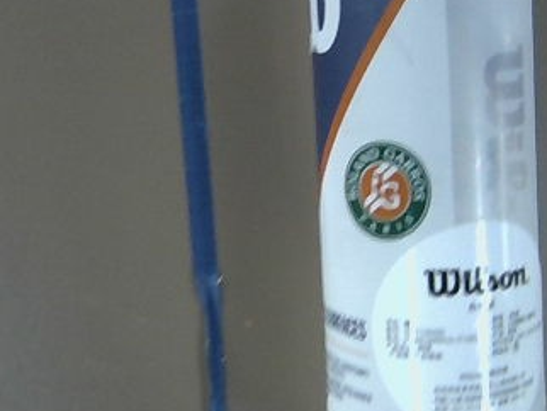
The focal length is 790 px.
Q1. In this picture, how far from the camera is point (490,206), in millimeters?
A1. In camera coordinates, point (490,206) has a depth of 248 mm.

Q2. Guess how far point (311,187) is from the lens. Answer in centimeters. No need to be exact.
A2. The distance from the camera to point (311,187) is 31 cm.

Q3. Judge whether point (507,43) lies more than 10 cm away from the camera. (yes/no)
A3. yes

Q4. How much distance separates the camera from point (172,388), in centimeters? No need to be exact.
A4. Point (172,388) appears at a camera distance of 31 cm.

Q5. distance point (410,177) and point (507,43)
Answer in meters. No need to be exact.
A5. The direct distance between point (410,177) and point (507,43) works out to 0.05 m.

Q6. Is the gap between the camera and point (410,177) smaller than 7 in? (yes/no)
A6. no

